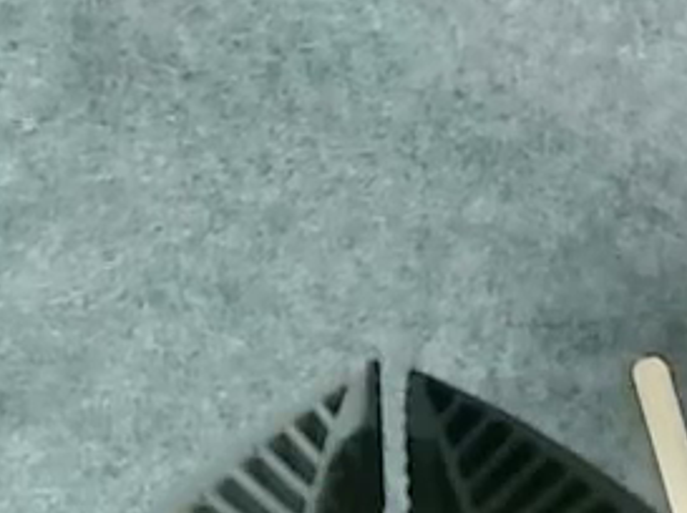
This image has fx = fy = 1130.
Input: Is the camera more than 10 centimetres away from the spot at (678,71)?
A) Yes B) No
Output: A)
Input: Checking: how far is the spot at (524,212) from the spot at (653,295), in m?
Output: 0.025 metres
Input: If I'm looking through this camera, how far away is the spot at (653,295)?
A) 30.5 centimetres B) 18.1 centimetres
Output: B)
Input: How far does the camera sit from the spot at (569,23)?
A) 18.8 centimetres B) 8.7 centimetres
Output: A)
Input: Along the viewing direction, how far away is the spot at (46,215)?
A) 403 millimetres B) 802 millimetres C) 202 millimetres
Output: C)
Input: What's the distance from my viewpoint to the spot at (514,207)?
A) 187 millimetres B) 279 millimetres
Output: A)
